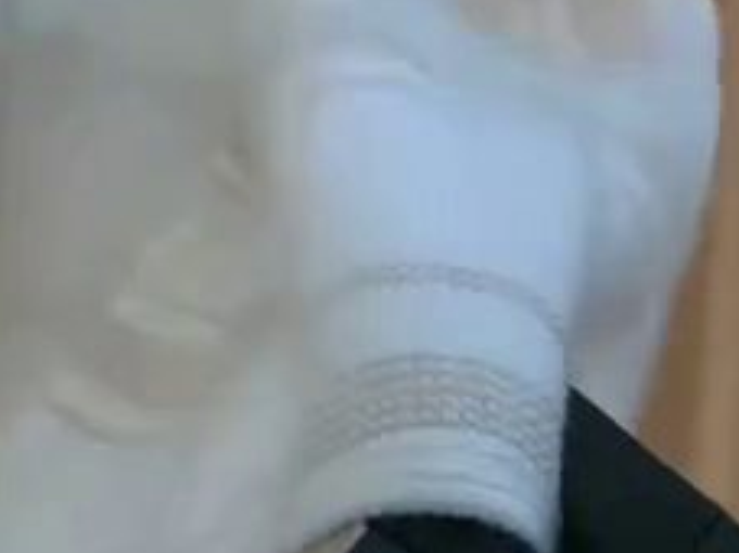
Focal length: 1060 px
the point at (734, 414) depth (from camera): 30 cm.
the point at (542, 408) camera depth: 9 cm.
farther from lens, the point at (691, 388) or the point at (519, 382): The point at (691, 388).
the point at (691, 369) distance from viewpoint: 30 cm.
